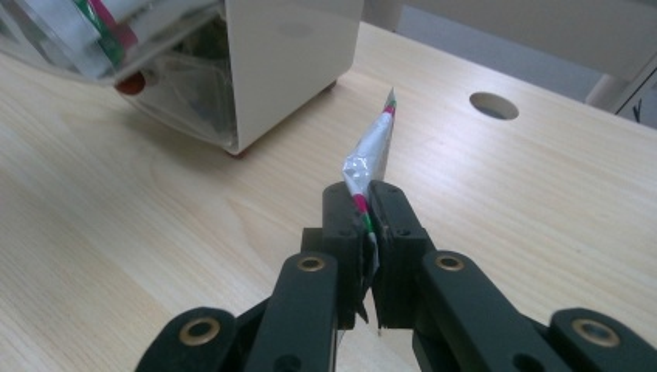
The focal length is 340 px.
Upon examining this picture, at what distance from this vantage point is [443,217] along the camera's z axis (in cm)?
22.6

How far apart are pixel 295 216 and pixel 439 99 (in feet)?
0.670

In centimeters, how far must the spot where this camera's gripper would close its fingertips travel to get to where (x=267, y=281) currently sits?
9.1

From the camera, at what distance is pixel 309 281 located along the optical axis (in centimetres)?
6.6

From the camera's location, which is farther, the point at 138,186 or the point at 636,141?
the point at 636,141

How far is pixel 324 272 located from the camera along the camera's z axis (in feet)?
0.227

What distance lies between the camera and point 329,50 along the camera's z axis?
10.21 inches

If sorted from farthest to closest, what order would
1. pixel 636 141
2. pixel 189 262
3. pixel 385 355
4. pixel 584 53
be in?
pixel 584 53 → pixel 636 141 → pixel 189 262 → pixel 385 355

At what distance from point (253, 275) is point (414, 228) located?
0.408ft

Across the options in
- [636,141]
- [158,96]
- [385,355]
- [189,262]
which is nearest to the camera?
[385,355]

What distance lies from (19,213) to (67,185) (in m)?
0.027

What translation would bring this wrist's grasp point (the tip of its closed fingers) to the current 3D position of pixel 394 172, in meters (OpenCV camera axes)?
(0.040, -0.016, 0.138)

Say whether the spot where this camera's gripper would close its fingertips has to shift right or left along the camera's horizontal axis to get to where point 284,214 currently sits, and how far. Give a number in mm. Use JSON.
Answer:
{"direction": "left", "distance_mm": 36}

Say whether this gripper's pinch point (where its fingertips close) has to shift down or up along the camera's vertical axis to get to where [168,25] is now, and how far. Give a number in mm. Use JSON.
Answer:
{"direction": "up", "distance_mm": 71}

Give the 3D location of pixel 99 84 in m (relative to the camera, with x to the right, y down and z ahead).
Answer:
(-0.087, -0.039, 0.127)

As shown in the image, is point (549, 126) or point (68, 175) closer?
point (68, 175)

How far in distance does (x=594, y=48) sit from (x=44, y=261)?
1.620m

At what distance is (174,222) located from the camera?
19.9 cm

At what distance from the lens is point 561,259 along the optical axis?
0.701ft

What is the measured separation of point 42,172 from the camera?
0.213m

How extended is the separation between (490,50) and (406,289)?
2.177m

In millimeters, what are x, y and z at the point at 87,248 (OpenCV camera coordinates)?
(-130, 34, 181)

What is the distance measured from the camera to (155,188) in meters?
0.214

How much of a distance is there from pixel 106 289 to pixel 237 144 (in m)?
0.105

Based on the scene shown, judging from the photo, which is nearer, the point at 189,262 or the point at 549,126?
the point at 189,262

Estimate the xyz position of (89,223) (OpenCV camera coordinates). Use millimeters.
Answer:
(-137, 22, 192)

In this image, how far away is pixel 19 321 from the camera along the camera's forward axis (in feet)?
0.504
